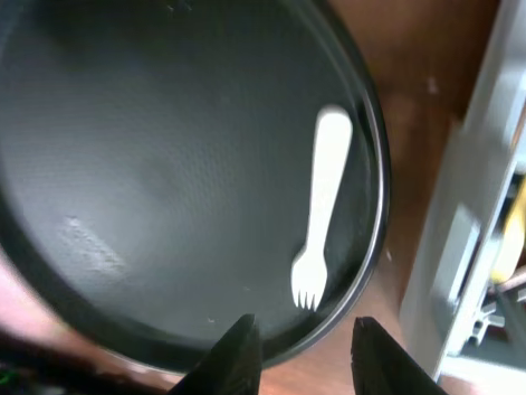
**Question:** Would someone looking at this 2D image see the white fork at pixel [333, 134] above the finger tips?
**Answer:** Yes.

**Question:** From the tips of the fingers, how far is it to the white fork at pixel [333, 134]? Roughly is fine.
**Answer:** 18 cm.

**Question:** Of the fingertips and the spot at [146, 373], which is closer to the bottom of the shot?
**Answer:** The spot at [146, 373].

